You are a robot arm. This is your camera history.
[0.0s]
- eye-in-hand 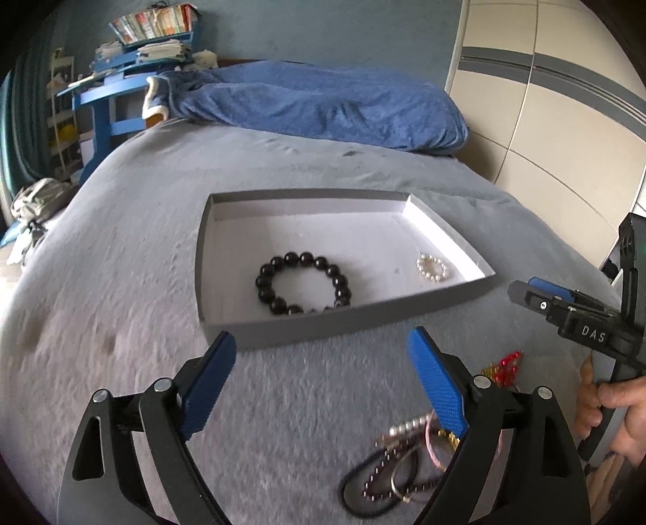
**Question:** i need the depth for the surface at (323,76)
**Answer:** 88.8 centimeters

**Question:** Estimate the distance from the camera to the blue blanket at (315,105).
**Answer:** 80.4 centimeters

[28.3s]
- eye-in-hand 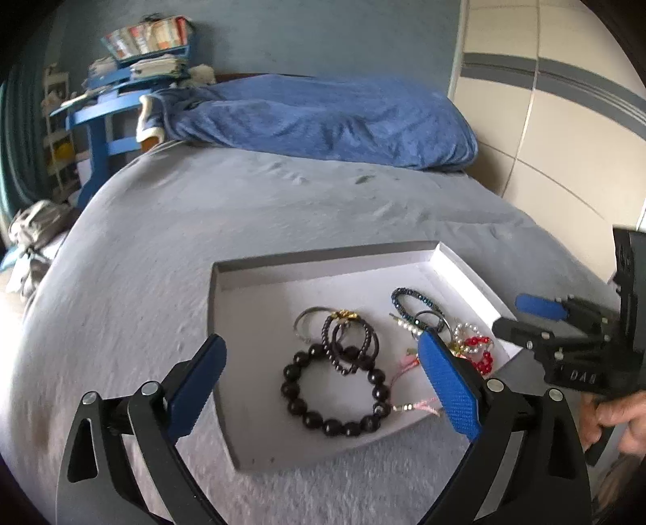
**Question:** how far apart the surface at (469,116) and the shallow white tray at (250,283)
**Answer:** 196.3 centimeters

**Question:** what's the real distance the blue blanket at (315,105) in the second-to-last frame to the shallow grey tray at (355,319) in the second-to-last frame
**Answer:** 90.7 centimeters

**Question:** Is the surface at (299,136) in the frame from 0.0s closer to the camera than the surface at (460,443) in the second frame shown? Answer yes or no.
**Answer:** No

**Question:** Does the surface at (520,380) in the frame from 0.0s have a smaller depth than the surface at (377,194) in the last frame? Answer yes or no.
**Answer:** Yes

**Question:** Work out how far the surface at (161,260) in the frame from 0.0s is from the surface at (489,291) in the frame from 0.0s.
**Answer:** 37.9 centimeters

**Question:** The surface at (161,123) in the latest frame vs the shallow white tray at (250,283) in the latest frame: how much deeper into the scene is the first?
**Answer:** 36.5 centimeters

